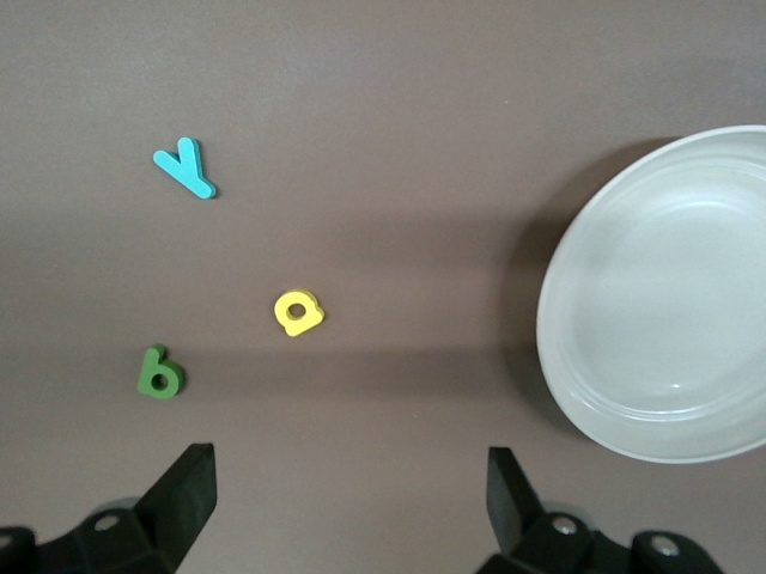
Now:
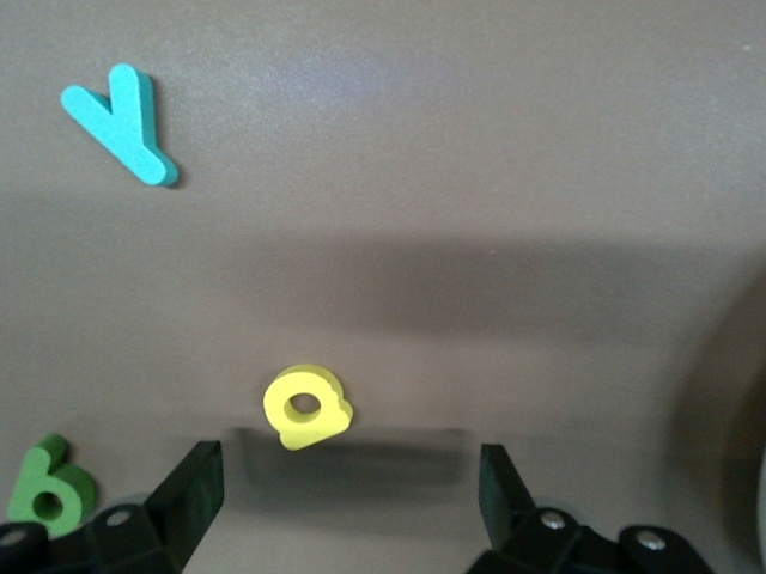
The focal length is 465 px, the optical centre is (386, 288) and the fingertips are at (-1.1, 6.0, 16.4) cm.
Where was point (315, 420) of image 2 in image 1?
[303, 318]
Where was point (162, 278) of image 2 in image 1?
[211, 248]
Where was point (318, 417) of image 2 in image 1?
[305, 317]
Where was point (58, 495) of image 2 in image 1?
[165, 375]
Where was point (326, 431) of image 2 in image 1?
[309, 324]
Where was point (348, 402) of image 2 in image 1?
[321, 307]
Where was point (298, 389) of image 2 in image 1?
[293, 301]
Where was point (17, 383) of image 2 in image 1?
[135, 315]
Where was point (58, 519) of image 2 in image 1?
[165, 389]
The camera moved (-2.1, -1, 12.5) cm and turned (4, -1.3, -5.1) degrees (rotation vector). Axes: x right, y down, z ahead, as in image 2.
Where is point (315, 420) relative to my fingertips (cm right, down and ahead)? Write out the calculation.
Same point in image 1: (303, 318)
Lens distortion: small
With the camera's turn undone = (303, 318) rotated by (-4, 1.3, 5.1) degrees = (310, 344)
Disparity in y = 344 − 420 = -76 px
Pixels from centre = 344 − 288 = 56 px
Depth = (focal length × move down − pixels from centre × move ahead) ÷ disparity = (465 × (-1) − 56 × 12.5) ÷ (-76) = (-465 − 700) ÷ (-76) = -1165 ÷ (-76) = 15.3 cm
Right of the camera = (x − centre x) × depth ÷ focal length = (315 − 386) × 15.3 ÷ 465 = -2.3 cm
Down from the camera = (y − centre y) × depth ÷ focal length = (420 − 288) × 15.3 ÷ 465 = 4.3 cm
Offset = (right, down, depth) − fingertips = (-2.3, 4.3, 15.3) − (-1.1, 6.0, 16.4) = (-1.2, -1.7, -1.1) cm
If I closed now, would that point be between the fingertips? maybe
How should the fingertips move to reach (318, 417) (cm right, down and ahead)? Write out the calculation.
Same point in image 1: (305, 317)
Lens distortion: small
With the camera's turn undone = (305, 317) rotated by (-4, 1.3, 5.1) degrees = (312, 343)
Disparity in y = 343 − 417 = -74 px
Pixels from centre = 343 − 288 = 55 px
Depth = (focal length × move down − pixels from centre × move ahead) ÷ disparity = (465 × (-1) − 55 × 12.5) ÷ (-74) = (-465 − 687.5) ÷ (-74) = -1152.5 ÷ (-74) = 15.6 cm
Right of the camera = (x − centre x) × depth ÷ focal length = (318 − 386) × 15.6 ÷ 465 = -2.3 cm
Down from the camera = (y − centre y) × depth ÷ focal length = (417 − 288) × 15.6 ÷ 465 = 4.3 cm
Offset = (right, down, depth) − fingertips = (-2.3, 4.3, 15.6) − (-1.1, 6.0, 16.4) = (-1.2, -1.7, -0.8) cm
If I closed now, would that point be between the fingertips? maybe
